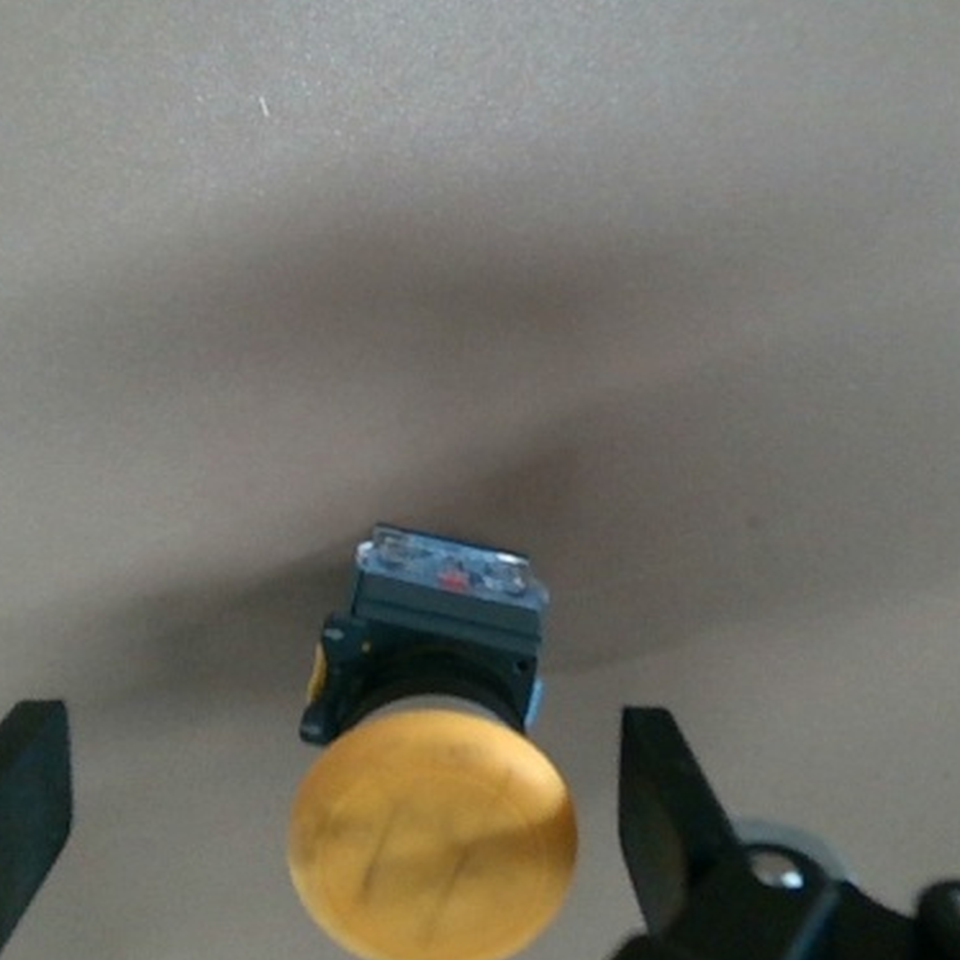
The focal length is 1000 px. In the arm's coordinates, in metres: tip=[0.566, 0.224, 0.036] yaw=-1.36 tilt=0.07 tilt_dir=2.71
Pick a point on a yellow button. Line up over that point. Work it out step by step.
Yellow button: at (432, 848)
Going straight down, the gripper lands at: (354, 737)
Error right in the picture ≈ 0.014 m
Error up in the picture ≈ 0.005 m, after correcting for the viewing angle (in raw pixels, the point is below the landing spot)
Picture right, in the arm's axes = (cos(yaw), sin(yaw)) = (cos(-1.36), sin(-1.36)) = (0.209, -0.978)
Picture up, in the arm's axes = (-sin(yaw), cos(yaw)) = (0.978, 0.209)
Move = error right × picture right + error up × picture up = 0.014 × (0.209, -0.978) + 0.005 × (0.978, 0.209) = (0.008, -0.013) m
New position = tip + move = (0.566, 0.224) + (0.008, -0.013) = (0.574, 0.211) m
Distance to move = √(0.008² + (-0.013)²) = 0.015 m
Already lined up (within 0.02 m)? 0.015 < 0.02, so yes
